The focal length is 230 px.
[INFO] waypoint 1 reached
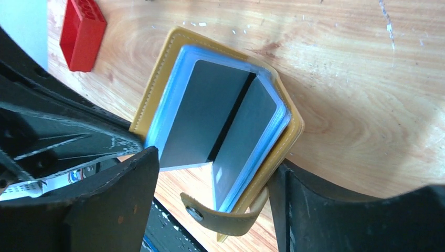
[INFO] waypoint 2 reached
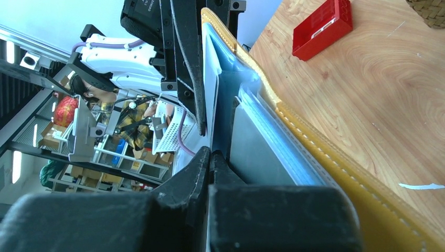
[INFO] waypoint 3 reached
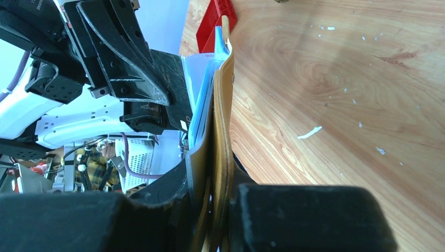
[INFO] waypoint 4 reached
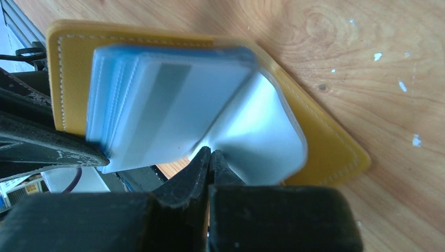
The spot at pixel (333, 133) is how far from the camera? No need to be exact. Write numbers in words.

Ten centimetres

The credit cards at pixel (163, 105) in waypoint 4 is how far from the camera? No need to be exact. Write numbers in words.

Eleven centimetres

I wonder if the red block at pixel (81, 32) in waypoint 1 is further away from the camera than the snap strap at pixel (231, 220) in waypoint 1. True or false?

True

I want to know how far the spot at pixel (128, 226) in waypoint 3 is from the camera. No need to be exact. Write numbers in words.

Four centimetres

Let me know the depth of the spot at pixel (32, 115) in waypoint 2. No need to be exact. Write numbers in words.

Three hundred seventy-nine centimetres

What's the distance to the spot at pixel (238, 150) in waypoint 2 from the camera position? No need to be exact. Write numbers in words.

Eleven centimetres

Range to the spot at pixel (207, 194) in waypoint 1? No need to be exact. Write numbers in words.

Twenty-two centimetres

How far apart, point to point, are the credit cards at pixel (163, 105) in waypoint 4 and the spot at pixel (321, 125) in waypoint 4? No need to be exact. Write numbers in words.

Seven centimetres

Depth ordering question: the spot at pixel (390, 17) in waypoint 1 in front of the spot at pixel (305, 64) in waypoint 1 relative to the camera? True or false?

True

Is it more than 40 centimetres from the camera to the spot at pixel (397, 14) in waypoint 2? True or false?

False

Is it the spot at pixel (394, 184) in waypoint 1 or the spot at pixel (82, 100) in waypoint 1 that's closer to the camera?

The spot at pixel (394, 184) in waypoint 1

